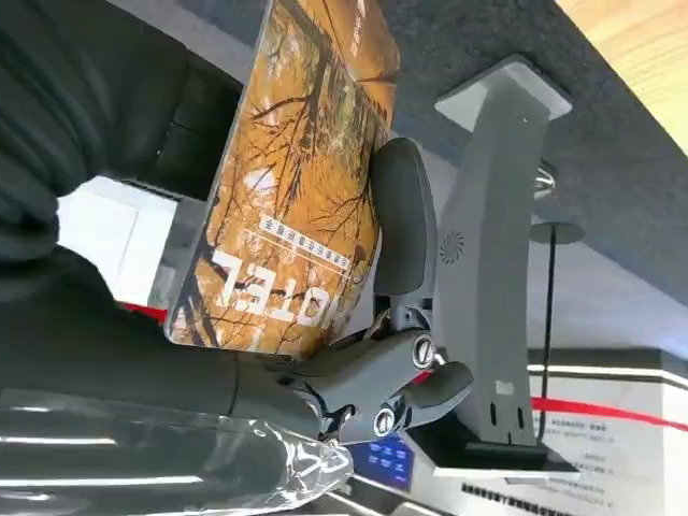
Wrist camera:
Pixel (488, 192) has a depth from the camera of 120.3 centimetres.
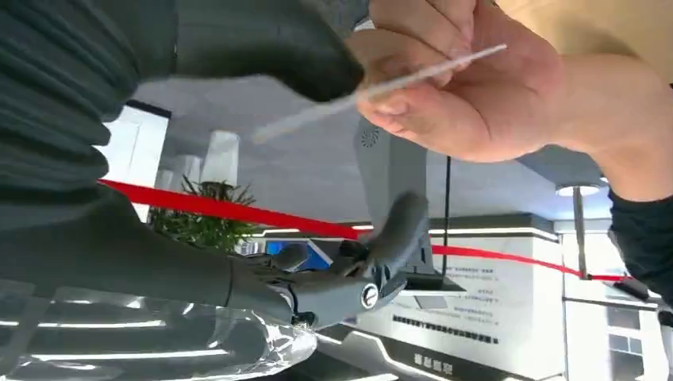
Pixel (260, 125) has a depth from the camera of 253.4 centimetres.
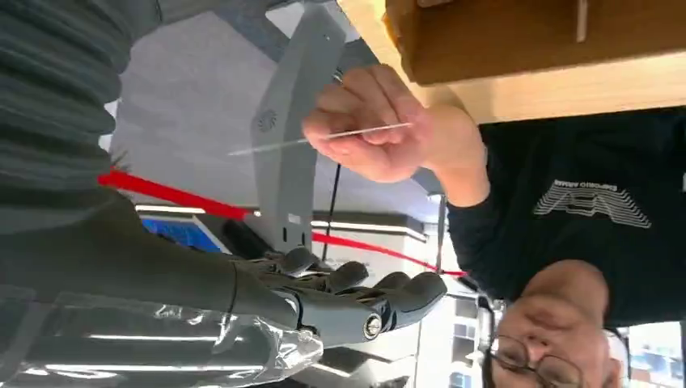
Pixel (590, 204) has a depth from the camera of 64.4 centimetres.
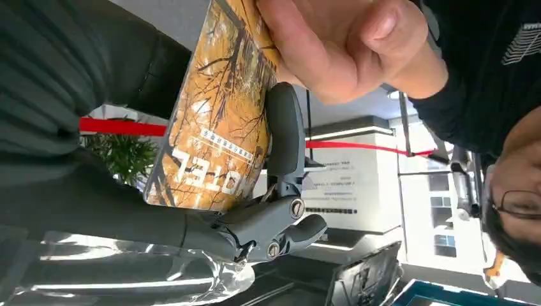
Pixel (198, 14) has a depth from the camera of 166.9 centimetres.
